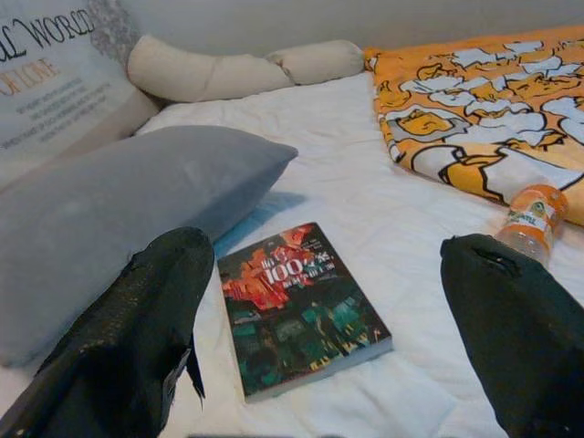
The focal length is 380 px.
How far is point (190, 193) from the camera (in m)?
0.433
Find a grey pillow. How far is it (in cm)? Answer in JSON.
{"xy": [76, 219], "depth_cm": 36.6}
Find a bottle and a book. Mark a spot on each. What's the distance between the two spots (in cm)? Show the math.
Bottle: pixel (538, 209), depth ~ 39.2 cm
Book: pixel (305, 323), depth ~ 36.4 cm
Difference in the image plane ~ 27.2 cm
Depth difference = 39.2 - 36.4 = 2.8 cm
Straight-line distance = sqrt(difference in the image plane**2 + depth difference**2) = sqrt(27.2**2 + 2.8**2) = 27.3 cm
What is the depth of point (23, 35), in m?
0.727
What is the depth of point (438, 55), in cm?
111.0
